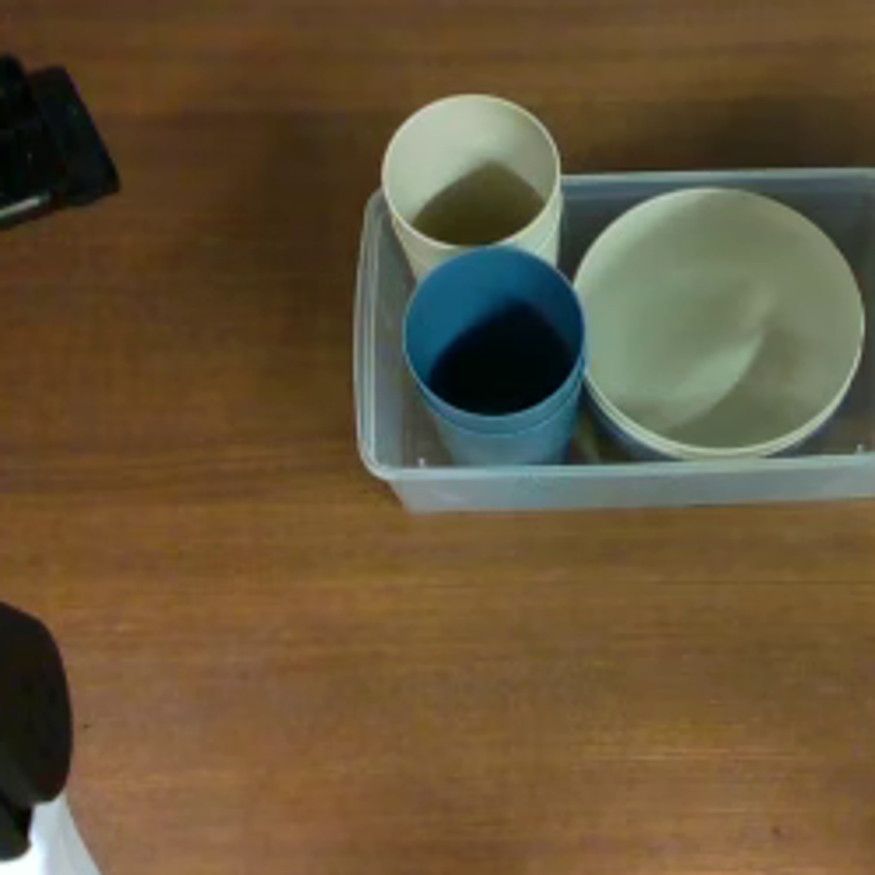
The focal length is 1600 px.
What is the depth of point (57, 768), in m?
0.535
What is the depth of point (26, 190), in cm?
70.0
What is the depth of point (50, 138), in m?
0.708
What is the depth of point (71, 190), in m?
0.712
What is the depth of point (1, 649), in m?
0.501
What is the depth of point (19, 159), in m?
0.702
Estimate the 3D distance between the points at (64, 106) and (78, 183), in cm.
3.8
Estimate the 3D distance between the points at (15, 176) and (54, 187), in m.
0.017
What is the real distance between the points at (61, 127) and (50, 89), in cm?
2.3
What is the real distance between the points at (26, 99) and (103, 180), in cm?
4.8
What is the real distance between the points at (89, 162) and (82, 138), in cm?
1.2
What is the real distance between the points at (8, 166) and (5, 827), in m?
0.308
